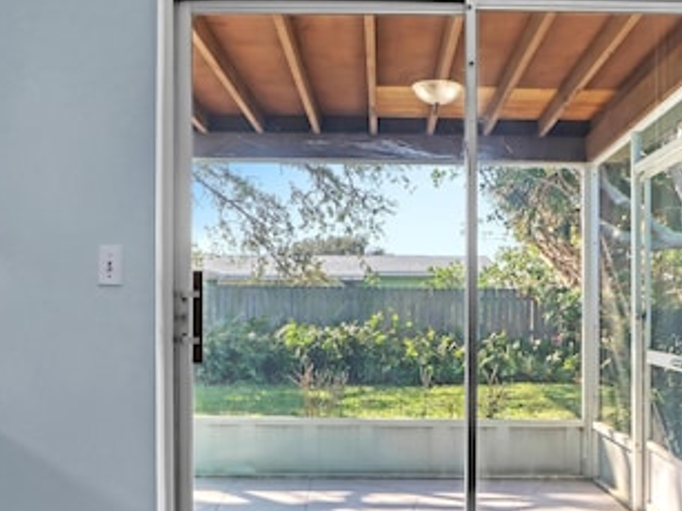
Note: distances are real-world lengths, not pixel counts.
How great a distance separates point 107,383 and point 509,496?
1324 mm

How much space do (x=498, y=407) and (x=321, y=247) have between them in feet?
2.59

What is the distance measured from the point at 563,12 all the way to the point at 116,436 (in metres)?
1.95

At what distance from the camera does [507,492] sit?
264 centimetres

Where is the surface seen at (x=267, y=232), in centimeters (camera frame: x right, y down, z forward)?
(-24, -7, 279)

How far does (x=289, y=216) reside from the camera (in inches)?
110

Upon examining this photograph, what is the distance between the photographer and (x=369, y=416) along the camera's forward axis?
2.74m

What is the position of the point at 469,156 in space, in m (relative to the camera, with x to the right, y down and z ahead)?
(0.42, -0.32, 2.67)

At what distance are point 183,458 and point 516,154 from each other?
147cm

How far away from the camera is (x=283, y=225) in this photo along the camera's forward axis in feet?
9.15

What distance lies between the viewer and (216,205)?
2.80 m

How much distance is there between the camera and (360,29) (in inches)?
108

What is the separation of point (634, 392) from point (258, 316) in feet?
4.15

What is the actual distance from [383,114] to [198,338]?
950 millimetres

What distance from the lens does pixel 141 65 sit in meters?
2.67

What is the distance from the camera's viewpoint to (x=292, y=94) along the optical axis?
9.11ft

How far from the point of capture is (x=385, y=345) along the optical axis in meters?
2.74

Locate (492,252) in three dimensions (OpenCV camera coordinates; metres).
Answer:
(0.50, -0.01, 2.68)
